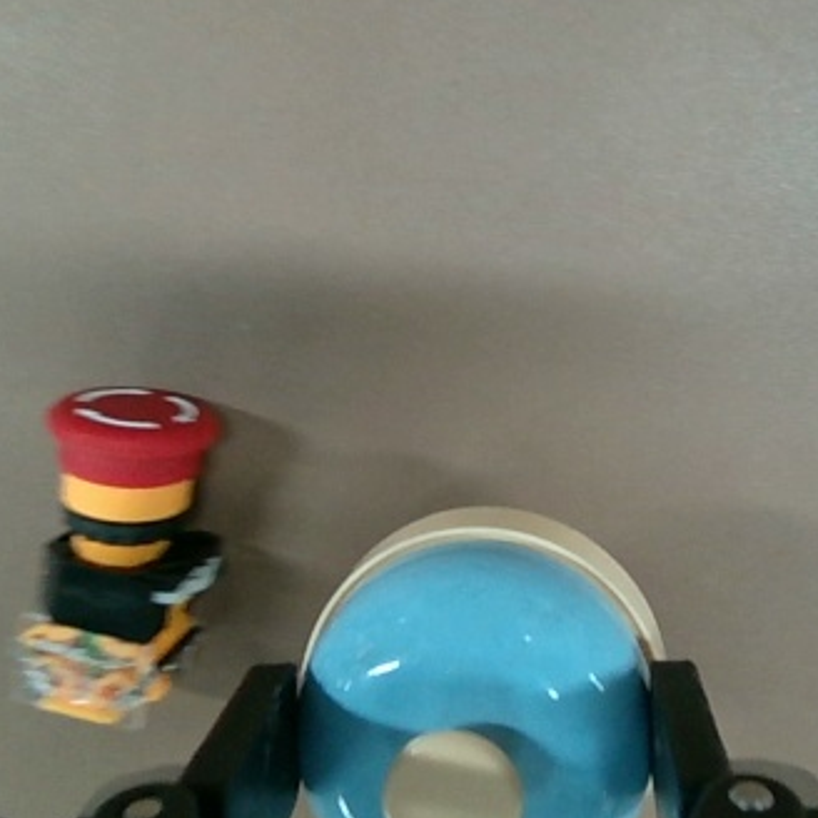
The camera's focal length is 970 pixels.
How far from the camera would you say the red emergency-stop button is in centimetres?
approx. 21.9 centimetres

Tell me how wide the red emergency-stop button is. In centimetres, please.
approx. 3.6 centimetres

